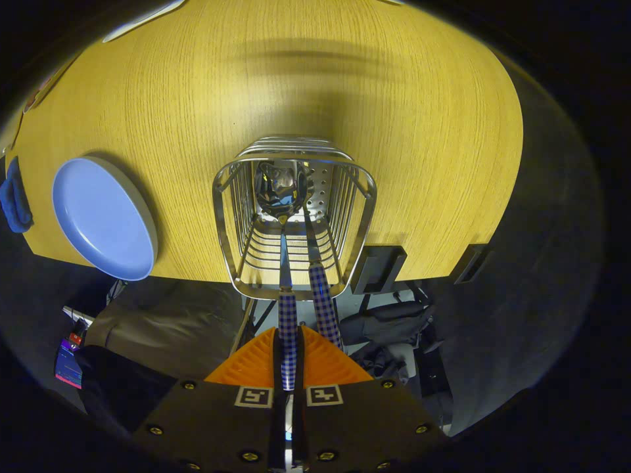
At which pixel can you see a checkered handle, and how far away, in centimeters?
[287, 341], 11.4 centimeters

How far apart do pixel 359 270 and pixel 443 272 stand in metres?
0.155

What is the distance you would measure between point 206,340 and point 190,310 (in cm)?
8.5

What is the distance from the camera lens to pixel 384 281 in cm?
27.6

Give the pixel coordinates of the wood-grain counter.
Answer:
[194, 85]

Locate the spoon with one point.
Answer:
(280, 187)

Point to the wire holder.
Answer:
(295, 217)

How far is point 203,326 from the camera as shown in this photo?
0.350 meters

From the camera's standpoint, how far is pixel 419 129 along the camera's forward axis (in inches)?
6.51

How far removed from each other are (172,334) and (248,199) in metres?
0.341

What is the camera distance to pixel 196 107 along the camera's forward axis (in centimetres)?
13.9

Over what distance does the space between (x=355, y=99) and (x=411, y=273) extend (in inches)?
10.42

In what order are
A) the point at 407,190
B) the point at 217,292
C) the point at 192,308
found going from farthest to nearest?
the point at 217,292, the point at 192,308, the point at 407,190

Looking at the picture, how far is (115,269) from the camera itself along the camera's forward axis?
0.227 metres

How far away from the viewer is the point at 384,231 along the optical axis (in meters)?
0.241

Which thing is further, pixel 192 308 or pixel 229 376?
pixel 192 308

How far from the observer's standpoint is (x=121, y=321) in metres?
0.266

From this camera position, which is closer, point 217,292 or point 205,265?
point 205,265

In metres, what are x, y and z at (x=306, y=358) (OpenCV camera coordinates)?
(-0.003, 0.070, 0.093)

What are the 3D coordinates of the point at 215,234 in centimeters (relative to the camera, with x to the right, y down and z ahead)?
(-11.5, -0.4, 23.1)

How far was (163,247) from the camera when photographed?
0.779 ft

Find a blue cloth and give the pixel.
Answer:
[14,198]

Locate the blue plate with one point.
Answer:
(104, 217)
